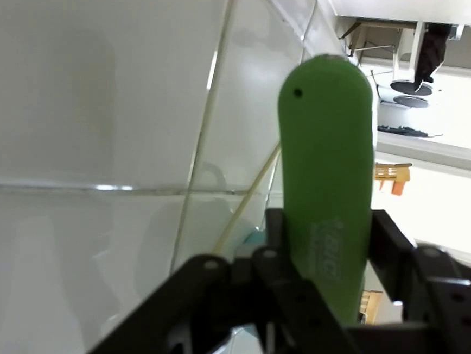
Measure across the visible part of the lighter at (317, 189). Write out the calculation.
Actual size ≈ 3.2 cm
Edge pixels: (282, 190), (371, 188)
Apparent size = √((371 - 282)² + (190 - 188)²) = 89 px
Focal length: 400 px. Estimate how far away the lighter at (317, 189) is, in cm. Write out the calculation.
Depth = focal length · actual size / apparent size = 400 · 3.2 / 89 = 14.4 cm
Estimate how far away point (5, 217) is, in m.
0.111
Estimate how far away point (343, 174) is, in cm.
14.2
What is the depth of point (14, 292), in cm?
11.9
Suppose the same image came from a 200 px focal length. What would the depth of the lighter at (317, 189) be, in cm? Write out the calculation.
Depth = focal length · actual size / apparent size = 200 · 3.2 / 89 = 7.2 cm
